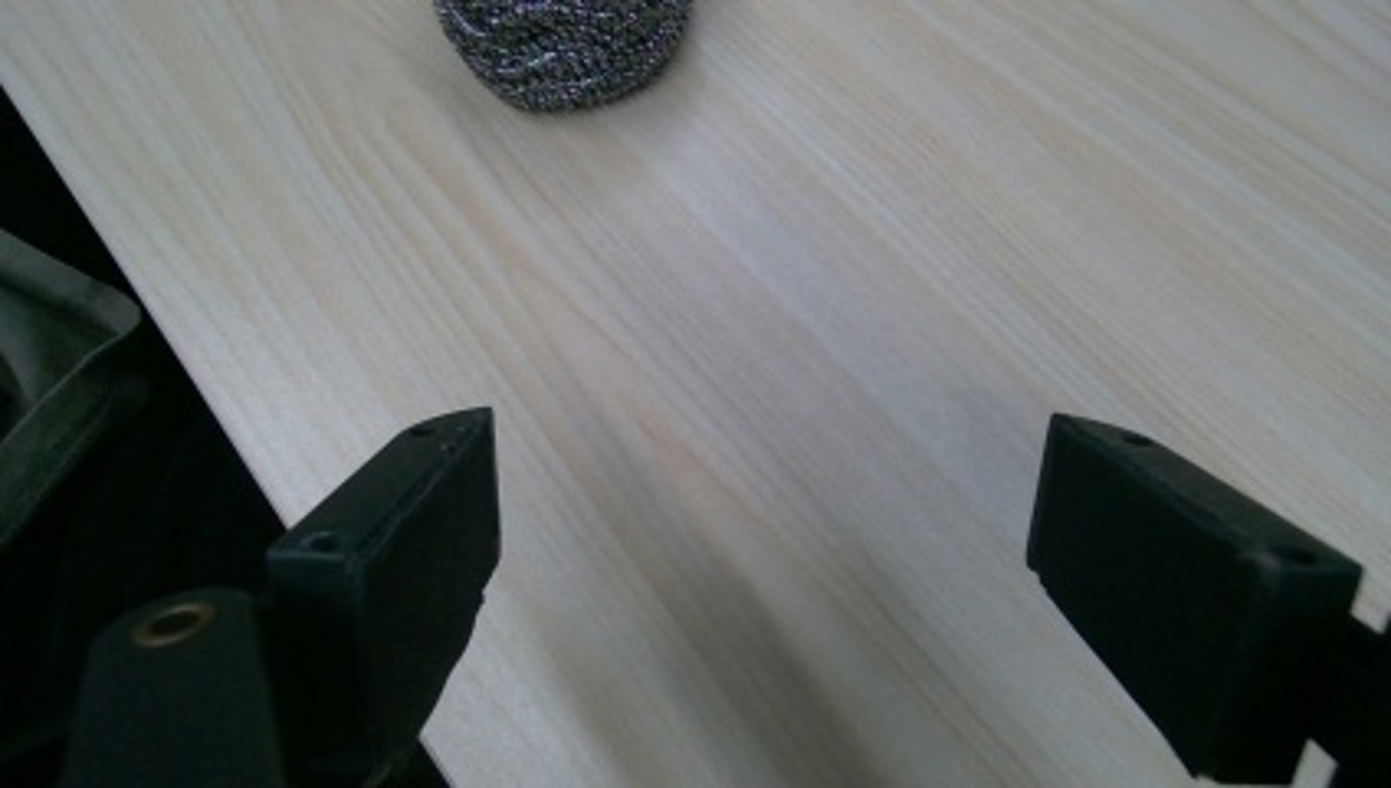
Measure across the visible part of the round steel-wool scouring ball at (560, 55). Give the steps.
Actual size ≈ 4.7 cm
Edges: (460, 55), (670, 55)
Apparent size = 670 − 460 = 210 px
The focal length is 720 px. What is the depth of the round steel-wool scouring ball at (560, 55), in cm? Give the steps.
Distance from the camera = focal length × actual size ÷ apparent size = 720 × 4.7 ÷ 210 = 16.1 cm
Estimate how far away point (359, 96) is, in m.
0.17
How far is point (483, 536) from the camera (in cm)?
9.0
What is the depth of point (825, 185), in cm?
16.2
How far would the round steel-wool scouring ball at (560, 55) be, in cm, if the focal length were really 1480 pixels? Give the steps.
Distance from the camera = focal length × actual size ÷ apparent size = 1480 × 4.7 ÷ 210 = 33.1 cm
